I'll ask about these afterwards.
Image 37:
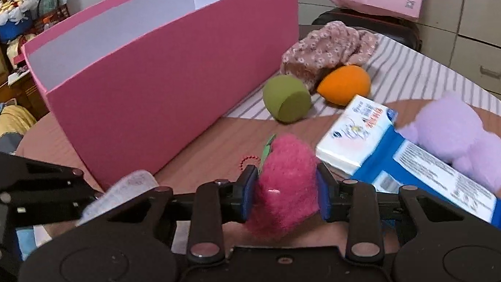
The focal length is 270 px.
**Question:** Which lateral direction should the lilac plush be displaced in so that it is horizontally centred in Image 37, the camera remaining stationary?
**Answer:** left

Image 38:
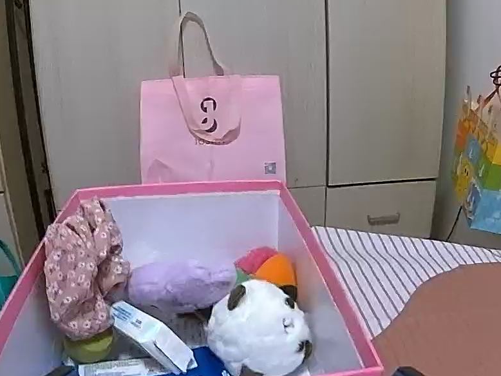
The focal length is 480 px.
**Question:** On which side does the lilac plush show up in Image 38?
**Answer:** left

